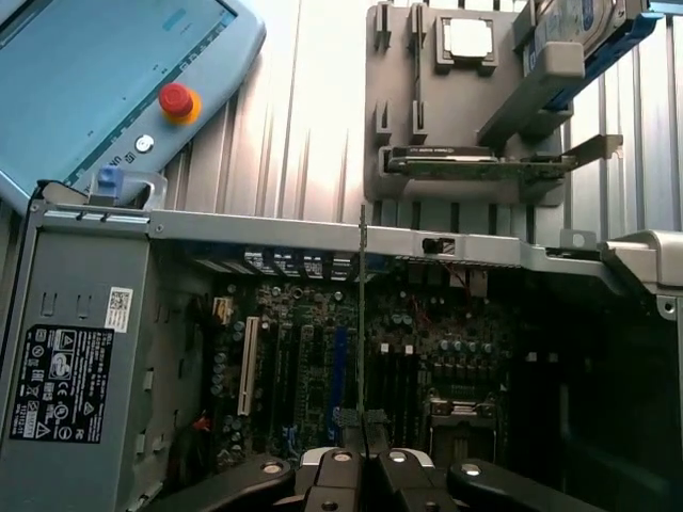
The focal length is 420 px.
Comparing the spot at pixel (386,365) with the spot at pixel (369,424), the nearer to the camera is the spot at pixel (369,424).
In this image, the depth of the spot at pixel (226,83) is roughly 40.1 centimetres.
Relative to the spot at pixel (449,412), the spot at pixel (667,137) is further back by 7.5 centimetres.
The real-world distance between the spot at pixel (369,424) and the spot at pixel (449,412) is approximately 26.9 centimetres.
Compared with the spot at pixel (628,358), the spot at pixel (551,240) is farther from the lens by 12.5 centimetres.
